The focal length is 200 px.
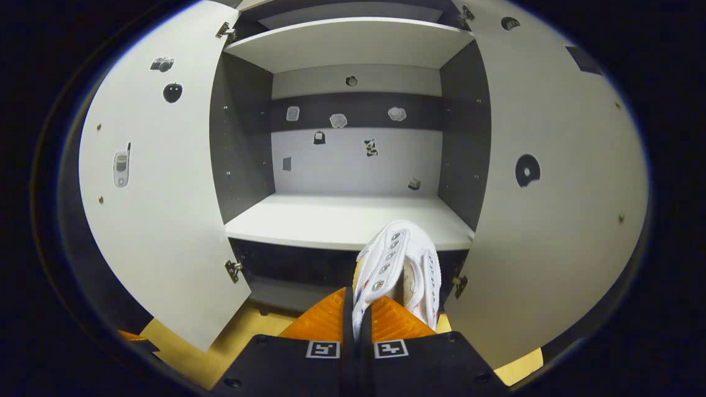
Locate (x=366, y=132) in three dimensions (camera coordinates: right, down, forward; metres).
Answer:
(0.037, -0.205, 0.513)

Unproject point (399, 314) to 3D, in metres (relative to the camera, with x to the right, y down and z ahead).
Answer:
(0.028, 0.078, 0.096)

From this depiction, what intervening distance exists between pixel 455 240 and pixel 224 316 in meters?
0.482

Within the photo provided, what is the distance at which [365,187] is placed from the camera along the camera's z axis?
0.570m

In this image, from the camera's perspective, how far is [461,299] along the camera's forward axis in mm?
278

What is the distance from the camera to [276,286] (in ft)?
1.395

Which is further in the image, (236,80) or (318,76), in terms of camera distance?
(318,76)

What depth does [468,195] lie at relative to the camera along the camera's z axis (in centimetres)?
34.5

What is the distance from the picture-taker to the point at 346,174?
1.843 ft

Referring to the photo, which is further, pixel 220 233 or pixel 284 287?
pixel 284 287

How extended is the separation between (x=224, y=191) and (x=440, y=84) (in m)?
0.628

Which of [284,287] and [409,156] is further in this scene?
[409,156]

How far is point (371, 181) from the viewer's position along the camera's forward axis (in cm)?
56.2

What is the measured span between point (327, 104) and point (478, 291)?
1.975ft

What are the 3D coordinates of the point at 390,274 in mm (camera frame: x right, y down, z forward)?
(25, 58, 122)

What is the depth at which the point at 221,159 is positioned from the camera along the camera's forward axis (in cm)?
32.3

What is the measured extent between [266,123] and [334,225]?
398 millimetres

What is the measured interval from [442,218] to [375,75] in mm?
461

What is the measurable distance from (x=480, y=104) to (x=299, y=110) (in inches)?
18.35

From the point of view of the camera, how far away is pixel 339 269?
504 mm

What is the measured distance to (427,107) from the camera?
46.6 centimetres
